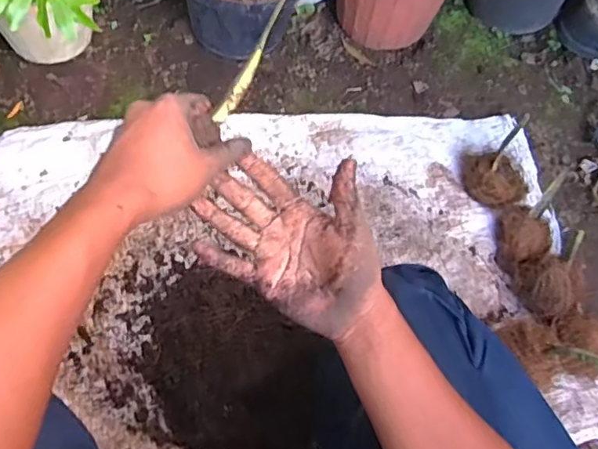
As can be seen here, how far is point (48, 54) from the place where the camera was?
1.003 m

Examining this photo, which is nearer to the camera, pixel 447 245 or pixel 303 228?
pixel 303 228

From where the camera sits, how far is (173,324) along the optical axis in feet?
2.610

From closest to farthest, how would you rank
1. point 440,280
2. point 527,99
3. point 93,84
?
1. point 440,280
2. point 93,84
3. point 527,99

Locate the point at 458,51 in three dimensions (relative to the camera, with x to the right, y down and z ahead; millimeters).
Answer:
(350, -384, 1184)

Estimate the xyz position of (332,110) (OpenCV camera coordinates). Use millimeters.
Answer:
(66, -232, 1082)

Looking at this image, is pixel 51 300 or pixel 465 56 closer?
pixel 51 300

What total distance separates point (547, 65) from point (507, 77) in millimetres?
127

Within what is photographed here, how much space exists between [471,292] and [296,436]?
37.4 cm

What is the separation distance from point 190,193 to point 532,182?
807 millimetres

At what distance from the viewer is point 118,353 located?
80.2cm

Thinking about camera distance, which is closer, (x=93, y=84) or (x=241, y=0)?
(x=241, y=0)

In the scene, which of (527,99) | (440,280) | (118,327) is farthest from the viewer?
(527,99)

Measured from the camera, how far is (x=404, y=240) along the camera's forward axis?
3.097 feet

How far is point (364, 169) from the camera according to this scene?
3.295ft

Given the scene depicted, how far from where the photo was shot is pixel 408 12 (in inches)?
42.14

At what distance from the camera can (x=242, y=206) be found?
46.7 cm

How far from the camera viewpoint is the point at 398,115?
42.40 inches

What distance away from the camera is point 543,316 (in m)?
0.902

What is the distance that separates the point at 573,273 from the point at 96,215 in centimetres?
78.3

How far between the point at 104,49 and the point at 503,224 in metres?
0.819

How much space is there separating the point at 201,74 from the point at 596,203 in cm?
80.1

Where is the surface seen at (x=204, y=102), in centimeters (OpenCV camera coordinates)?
(-7.8, -10.3, 44.5)
